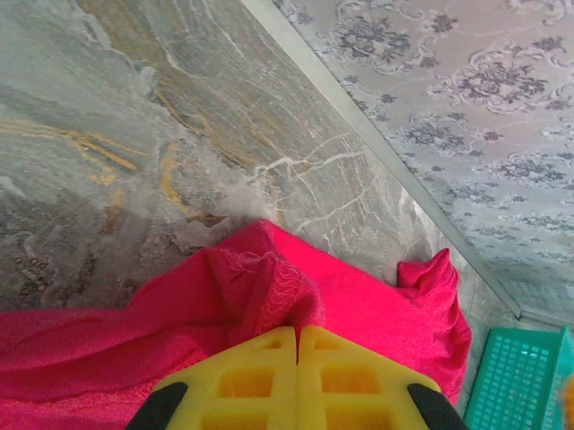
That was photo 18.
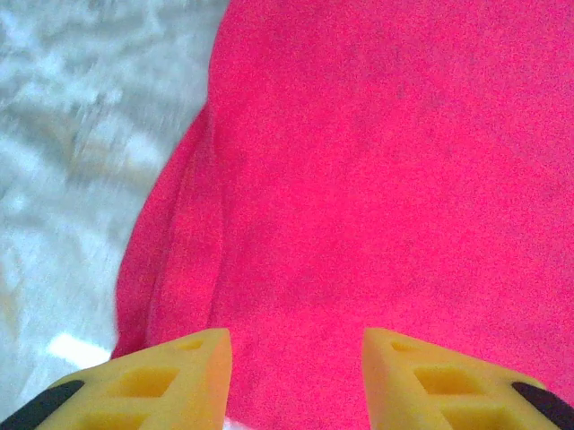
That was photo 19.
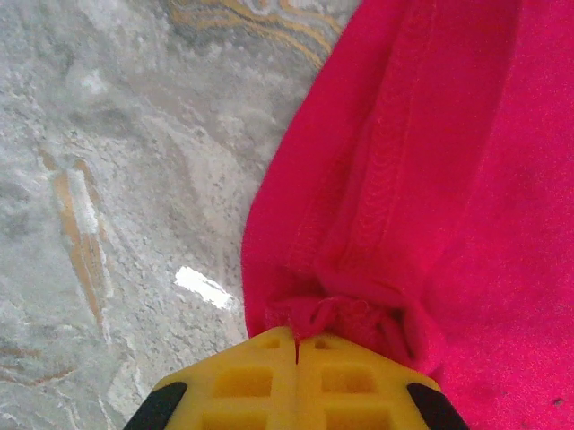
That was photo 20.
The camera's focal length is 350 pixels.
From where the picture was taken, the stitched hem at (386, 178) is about 8.5 centimeters away.
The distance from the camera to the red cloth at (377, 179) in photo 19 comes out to 20.9 centimeters.
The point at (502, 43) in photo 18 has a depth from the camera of 19.5 centimeters.
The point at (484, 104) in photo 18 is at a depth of 24.6 centimeters.
